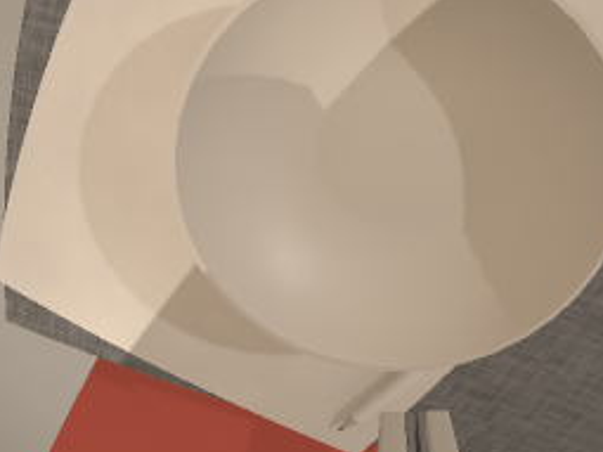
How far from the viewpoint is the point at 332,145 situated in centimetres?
25.0

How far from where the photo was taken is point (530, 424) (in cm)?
33.6

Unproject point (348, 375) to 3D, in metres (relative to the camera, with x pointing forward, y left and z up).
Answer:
(0.325, -0.029, -0.094)

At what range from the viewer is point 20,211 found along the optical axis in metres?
0.292

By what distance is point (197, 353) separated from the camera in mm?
329

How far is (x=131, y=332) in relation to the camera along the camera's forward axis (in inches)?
12.88

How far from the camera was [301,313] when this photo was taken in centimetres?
26.1

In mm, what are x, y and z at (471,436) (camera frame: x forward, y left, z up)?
(347, -122, -151)

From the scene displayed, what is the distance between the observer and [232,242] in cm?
24.9

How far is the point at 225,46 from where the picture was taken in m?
0.196

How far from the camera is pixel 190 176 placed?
0.224 metres
